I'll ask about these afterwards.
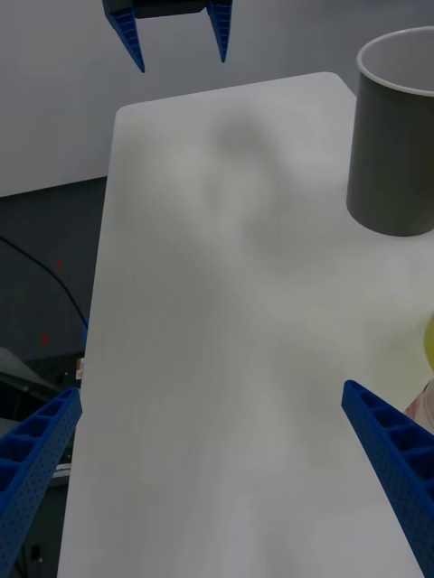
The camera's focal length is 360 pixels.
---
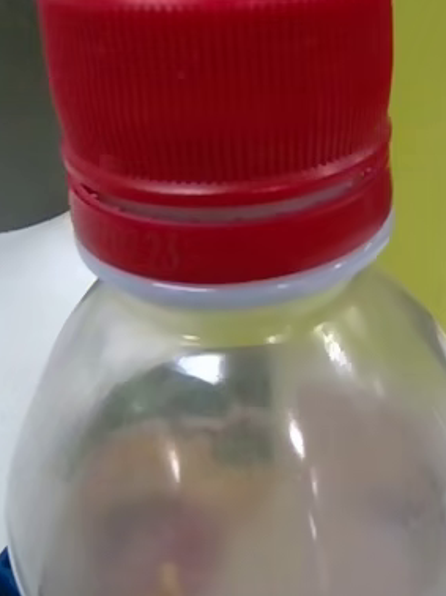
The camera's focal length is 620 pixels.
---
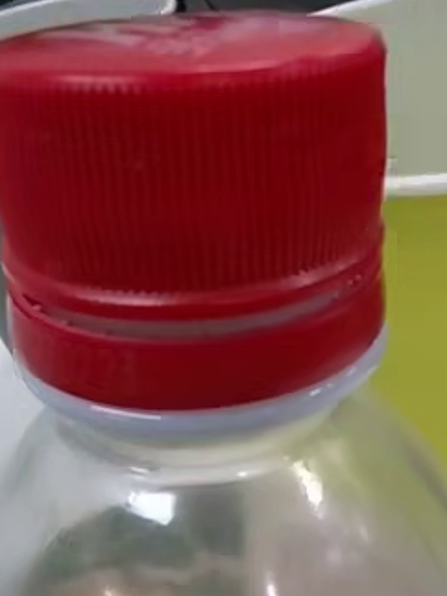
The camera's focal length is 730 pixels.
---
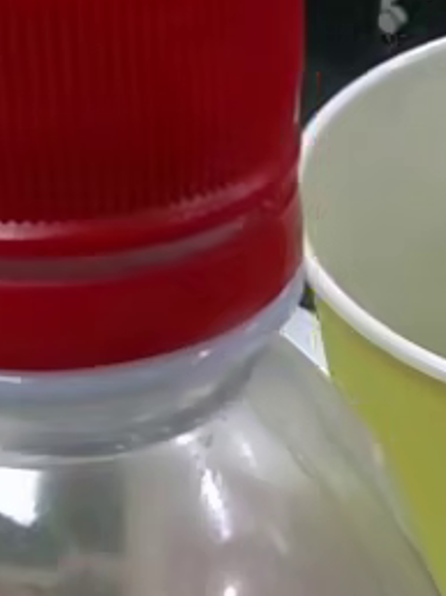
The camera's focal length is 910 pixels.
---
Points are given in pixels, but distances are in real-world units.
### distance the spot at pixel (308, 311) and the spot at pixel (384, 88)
approx. 0.264 metres

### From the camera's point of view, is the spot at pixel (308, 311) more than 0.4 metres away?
yes

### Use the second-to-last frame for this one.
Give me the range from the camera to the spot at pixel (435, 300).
approx. 0.222 metres

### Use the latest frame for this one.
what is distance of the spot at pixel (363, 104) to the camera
approx. 0.351 metres

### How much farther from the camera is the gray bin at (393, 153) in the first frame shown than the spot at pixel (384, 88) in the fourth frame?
0.102 metres

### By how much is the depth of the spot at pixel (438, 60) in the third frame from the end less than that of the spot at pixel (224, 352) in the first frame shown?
0.325 metres

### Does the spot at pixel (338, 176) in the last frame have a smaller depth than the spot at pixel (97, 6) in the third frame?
yes

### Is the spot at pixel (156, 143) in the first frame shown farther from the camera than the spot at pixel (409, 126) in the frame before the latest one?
yes

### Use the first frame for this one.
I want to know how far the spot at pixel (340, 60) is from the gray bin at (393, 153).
approx. 1.675 metres

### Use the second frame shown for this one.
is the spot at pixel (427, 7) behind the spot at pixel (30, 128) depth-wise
no

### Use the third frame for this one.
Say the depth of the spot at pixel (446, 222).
approx. 0.203 metres

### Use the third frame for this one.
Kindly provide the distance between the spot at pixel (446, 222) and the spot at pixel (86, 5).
approx. 0.412 metres

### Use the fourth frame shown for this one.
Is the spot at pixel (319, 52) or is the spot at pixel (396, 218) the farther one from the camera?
the spot at pixel (319, 52)

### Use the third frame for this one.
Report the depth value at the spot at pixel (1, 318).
approx. 0.498 metres

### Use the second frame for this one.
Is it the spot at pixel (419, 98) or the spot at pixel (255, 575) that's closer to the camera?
the spot at pixel (255, 575)

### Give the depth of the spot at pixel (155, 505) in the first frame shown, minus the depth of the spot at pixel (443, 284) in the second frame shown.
0.153 metres

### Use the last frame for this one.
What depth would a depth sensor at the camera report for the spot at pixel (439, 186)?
approx. 0.392 metres

